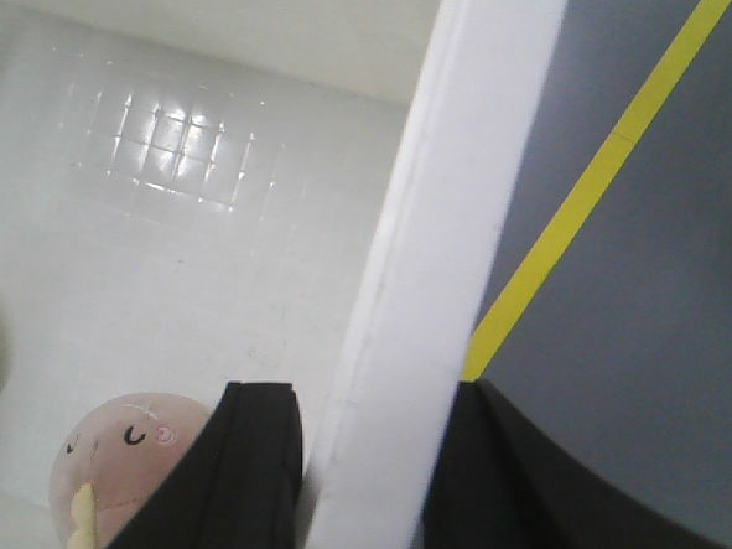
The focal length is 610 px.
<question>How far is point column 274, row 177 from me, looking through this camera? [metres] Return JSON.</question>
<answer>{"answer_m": 0.333}</answer>
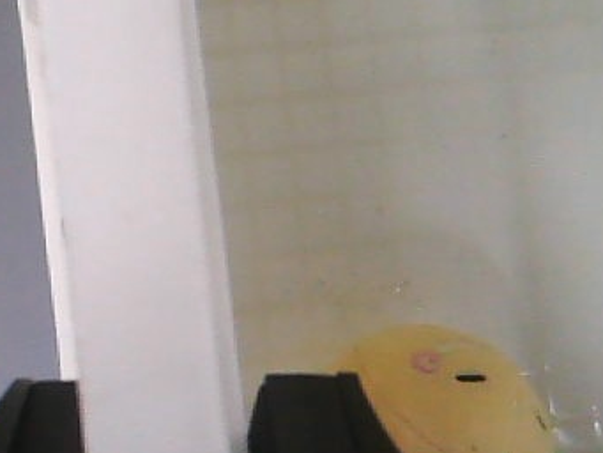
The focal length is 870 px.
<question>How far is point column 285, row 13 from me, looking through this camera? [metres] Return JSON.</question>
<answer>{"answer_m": 0.400}</answer>
